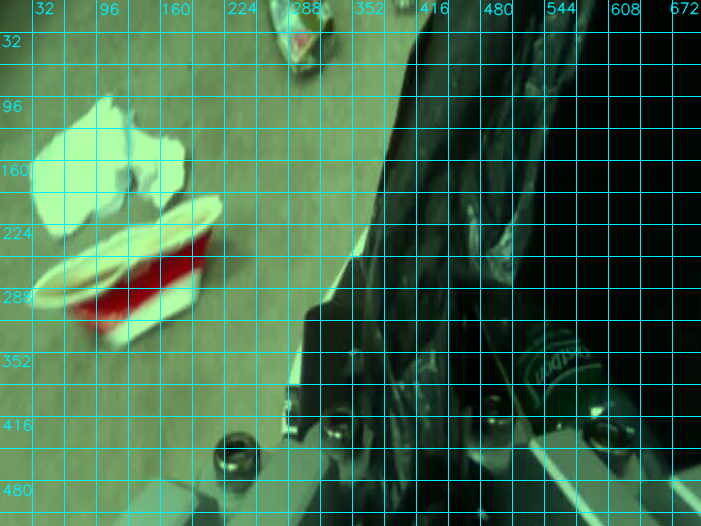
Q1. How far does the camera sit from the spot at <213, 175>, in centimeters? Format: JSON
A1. {"value_cm": 53.6}

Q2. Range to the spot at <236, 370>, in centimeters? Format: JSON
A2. {"value_cm": 42.4}

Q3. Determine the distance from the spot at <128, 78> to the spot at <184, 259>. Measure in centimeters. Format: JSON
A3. {"value_cm": 26.4}

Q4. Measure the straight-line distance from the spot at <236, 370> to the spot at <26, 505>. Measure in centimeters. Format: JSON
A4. {"value_cm": 18.2}

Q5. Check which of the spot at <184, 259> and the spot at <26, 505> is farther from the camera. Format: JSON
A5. {"value": "spot at <184, 259>"}

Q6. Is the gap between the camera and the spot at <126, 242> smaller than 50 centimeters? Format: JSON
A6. {"value": true}

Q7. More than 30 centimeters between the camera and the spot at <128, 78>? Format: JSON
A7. {"value": true}

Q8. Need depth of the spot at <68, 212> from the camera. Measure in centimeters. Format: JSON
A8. {"value_cm": 50.8}

